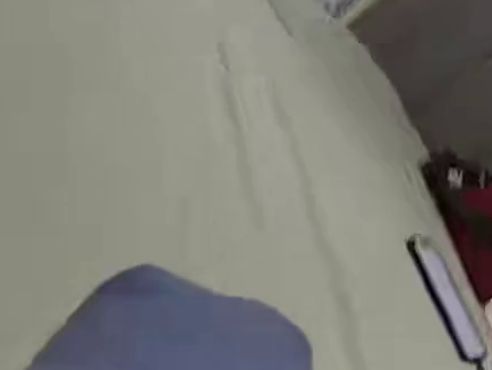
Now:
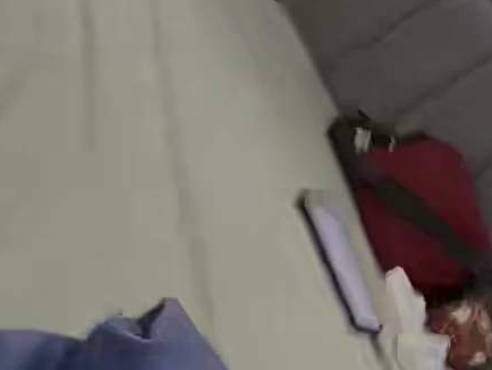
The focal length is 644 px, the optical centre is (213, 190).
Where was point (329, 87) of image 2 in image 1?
[419, 130]
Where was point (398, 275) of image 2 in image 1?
out of view
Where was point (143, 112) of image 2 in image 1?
[285, 189]
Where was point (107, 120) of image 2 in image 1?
[263, 203]
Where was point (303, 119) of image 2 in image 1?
[401, 166]
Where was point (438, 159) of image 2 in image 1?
out of view
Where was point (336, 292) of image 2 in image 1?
[446, 327]
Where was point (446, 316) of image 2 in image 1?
out of view
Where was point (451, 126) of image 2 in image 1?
out of view
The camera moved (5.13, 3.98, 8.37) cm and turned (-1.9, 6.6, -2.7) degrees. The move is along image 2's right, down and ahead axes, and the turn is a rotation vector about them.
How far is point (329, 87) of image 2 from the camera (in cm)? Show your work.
Match in image 1: (419, 130)
Lens distortion: too large to triangulate
Depth ≈ 111.0 cm
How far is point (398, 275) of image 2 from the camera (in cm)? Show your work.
Match in image 1: out of view, so can't triangulate
Depth ≈ 76.7 cm
